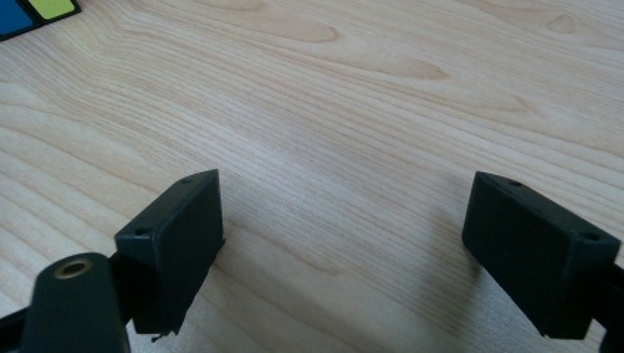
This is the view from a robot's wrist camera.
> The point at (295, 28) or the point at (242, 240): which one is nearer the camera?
The point at (242, 240)
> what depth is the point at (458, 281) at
Around 9.5 centimeters
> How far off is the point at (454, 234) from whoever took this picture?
Around 10.2 centimeters
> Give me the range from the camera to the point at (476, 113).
Around 12.4 centimeters
